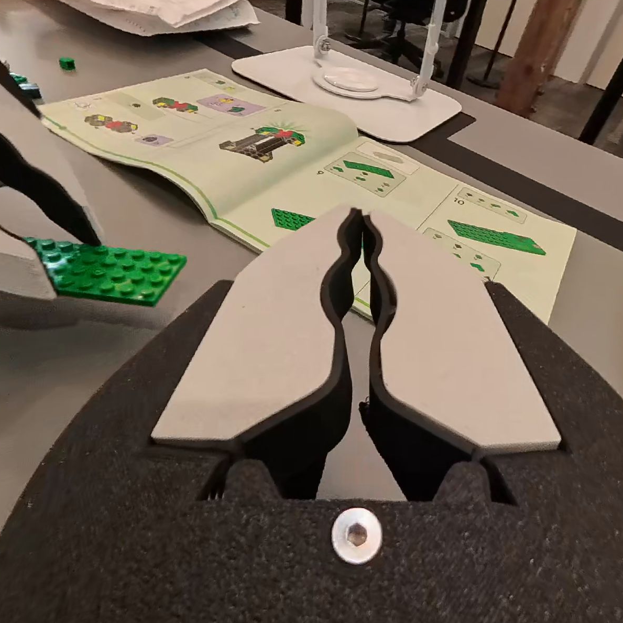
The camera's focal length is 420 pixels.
> Which sits in front relative to the camera, the surface at (144,214) or the surface at (416,510)?
the surface at (416,510)
> What distance is the surface at (211,170) from the camera at?
269 mm
> Estimate the camera's range to the surface at (104,262).
190 mm
